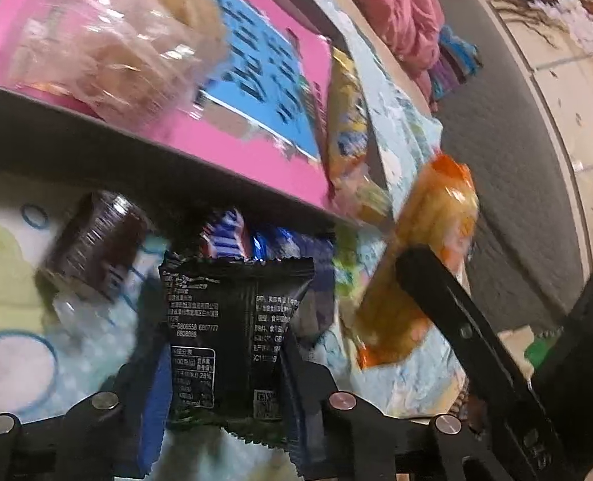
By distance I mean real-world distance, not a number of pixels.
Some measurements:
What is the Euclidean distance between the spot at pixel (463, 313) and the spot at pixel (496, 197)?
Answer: Straight line: 1548 millimeters.
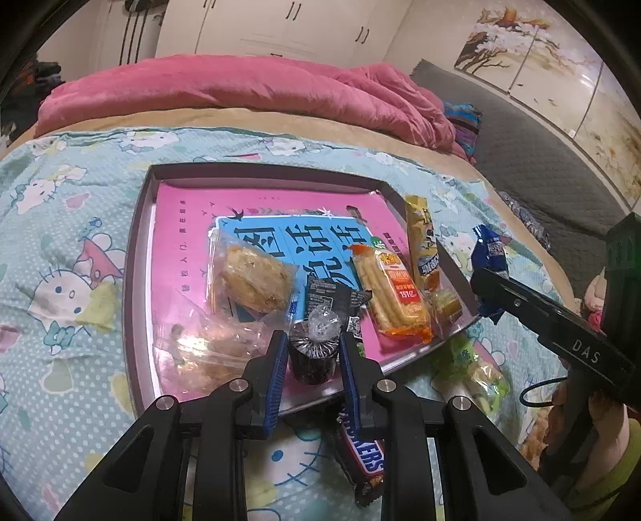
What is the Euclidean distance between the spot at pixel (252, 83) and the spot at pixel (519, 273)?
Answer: Straight line: 728 millimeters.
